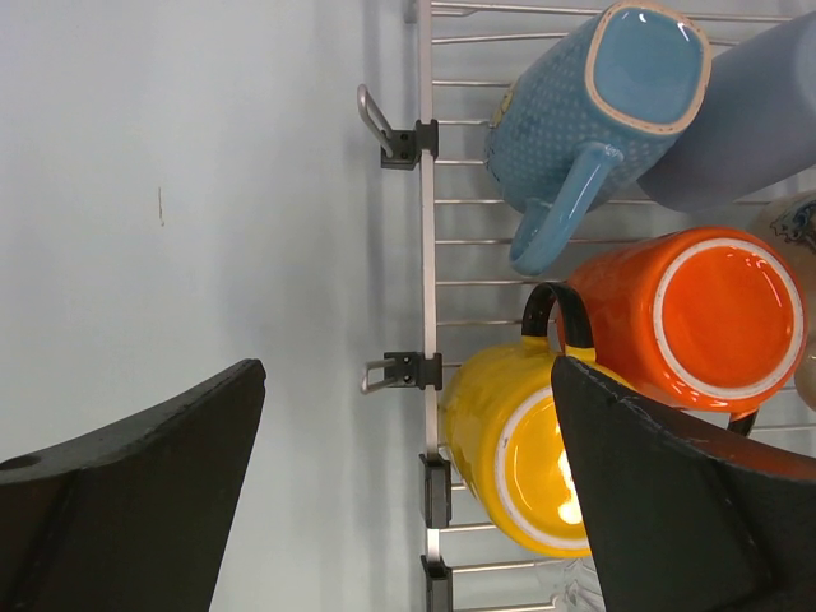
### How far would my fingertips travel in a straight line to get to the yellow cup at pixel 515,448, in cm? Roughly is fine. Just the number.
7

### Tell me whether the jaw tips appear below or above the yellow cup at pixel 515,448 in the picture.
above

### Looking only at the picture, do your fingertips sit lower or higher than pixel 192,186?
lower

